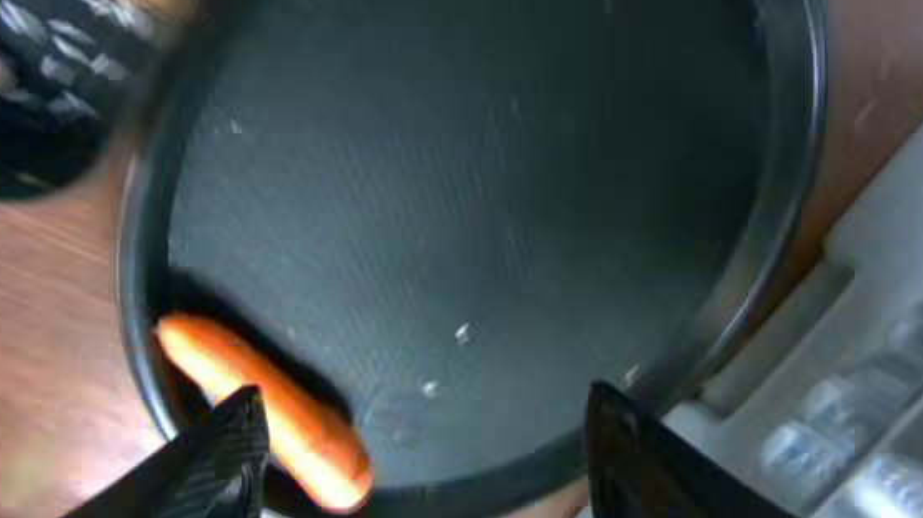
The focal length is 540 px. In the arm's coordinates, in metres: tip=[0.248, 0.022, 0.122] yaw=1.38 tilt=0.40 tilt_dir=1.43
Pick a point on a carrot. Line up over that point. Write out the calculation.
Carrot: pixel (315, 443)
Where the gripper would land: (290, 170)
Error right in the picture ≈ -0.004 m
Error up in the picture ≈ -0.114 m
Picture right, in the arm's axes = (cos(yaw), sin(yaw)) = (cos(1.38), sin(1.38)) = (0.190, 0.982)
Picture up, in the arm's axes = (-sin(yaw), cos(yaw)) = (-0.982, 0.190)
Move = error right * picture right + error up * picture up = -0.004 * (0.190, 0.982) + (-0.114) * (-0.982, 0.190) = (0.111, -0.026) m
New position = tip + move = (0.248, 0.022) + (0.111, -0.026) = (0.359, -0.004) m
Distance to move = sqrt(0.111^2 + (-0.026)^2) = 0.114 m
Lined up before the move (within 0.02 m)? 0.114 >= 0.02, so no
